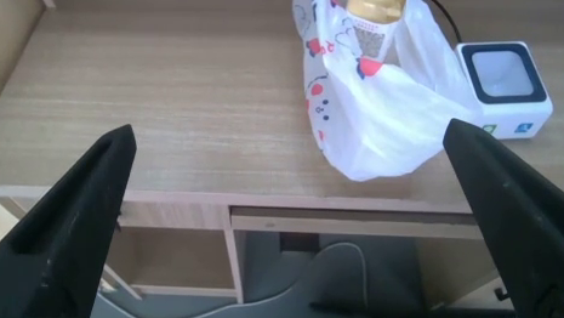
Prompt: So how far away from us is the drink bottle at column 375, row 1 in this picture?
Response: 42.5 cm

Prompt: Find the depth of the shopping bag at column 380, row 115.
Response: 37.3 cm

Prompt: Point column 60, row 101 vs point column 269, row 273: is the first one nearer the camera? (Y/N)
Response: Y

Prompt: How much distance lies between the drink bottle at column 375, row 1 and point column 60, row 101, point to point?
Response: 39.7 cm

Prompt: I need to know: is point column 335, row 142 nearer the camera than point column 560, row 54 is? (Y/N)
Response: Y

